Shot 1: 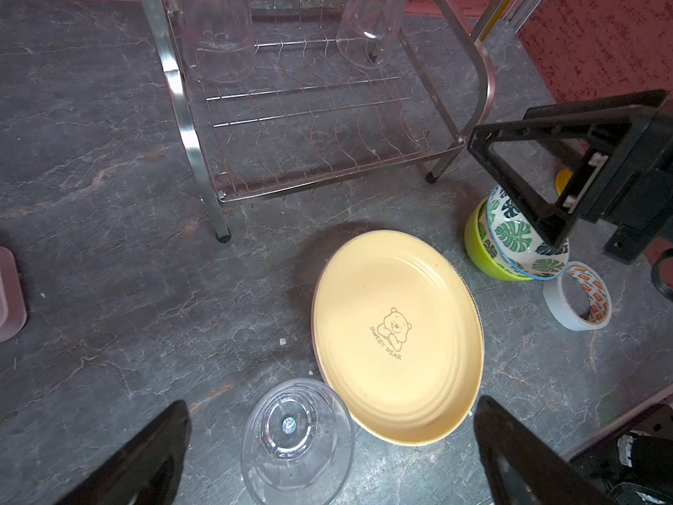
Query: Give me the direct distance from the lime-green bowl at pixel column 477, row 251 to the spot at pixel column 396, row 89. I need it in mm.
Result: 297 mm
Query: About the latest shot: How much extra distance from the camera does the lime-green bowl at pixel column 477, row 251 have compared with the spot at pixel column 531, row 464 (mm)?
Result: 300 mm
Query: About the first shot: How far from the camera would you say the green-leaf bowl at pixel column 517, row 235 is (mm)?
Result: 403 mm
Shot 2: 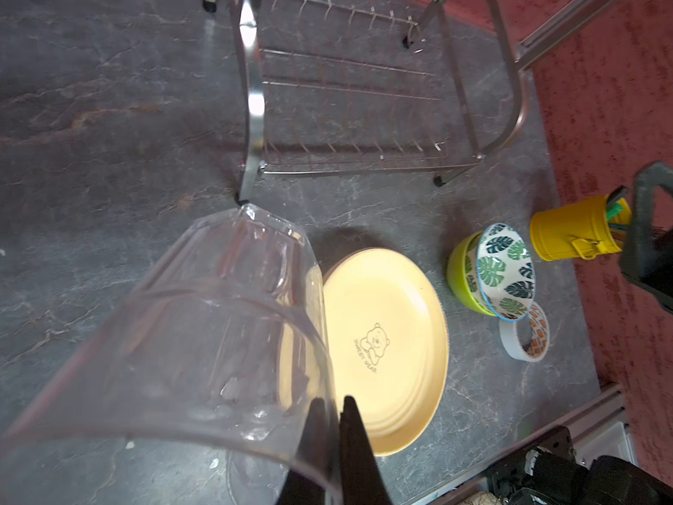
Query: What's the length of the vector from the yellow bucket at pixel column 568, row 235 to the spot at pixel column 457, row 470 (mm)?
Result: 398 mm
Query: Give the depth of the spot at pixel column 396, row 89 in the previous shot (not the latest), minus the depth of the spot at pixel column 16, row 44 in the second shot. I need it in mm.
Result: 232 mm
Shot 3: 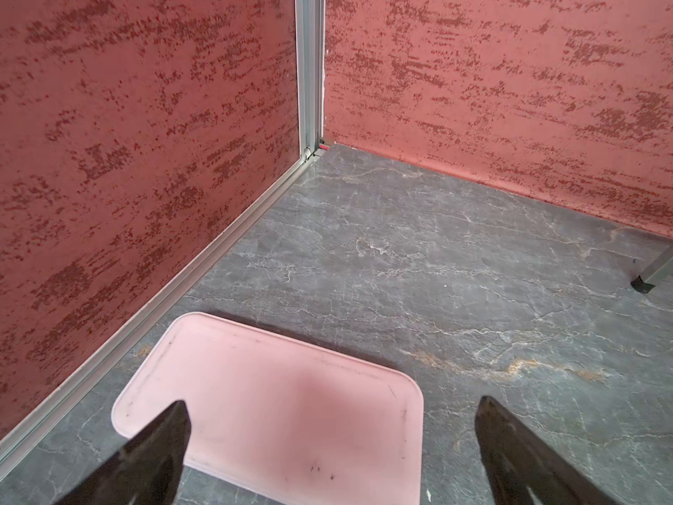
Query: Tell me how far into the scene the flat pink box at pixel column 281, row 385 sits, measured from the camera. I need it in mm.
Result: 204 mm
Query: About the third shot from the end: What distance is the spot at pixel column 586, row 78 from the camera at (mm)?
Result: 596 mm
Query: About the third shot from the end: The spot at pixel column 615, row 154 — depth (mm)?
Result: 126 mm
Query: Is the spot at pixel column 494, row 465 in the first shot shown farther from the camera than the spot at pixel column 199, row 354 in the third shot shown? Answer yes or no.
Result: no
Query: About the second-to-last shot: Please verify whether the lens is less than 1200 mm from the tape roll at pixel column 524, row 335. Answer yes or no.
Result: yes
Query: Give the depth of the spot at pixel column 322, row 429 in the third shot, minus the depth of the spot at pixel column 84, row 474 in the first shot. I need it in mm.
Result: -54 mm
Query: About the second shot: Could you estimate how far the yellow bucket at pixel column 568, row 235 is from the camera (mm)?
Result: 500 mm
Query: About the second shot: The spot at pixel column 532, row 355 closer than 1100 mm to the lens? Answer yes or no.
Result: yes
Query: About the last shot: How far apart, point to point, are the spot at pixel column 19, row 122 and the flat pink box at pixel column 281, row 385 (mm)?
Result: 240 mm
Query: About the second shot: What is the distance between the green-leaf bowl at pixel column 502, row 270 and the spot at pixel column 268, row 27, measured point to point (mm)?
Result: 459 mm
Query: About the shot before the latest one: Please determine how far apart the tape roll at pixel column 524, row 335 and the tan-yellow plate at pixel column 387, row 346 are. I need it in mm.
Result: 310 mm
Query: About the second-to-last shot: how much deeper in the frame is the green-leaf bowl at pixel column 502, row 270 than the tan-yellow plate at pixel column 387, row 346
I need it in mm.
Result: 90 mm
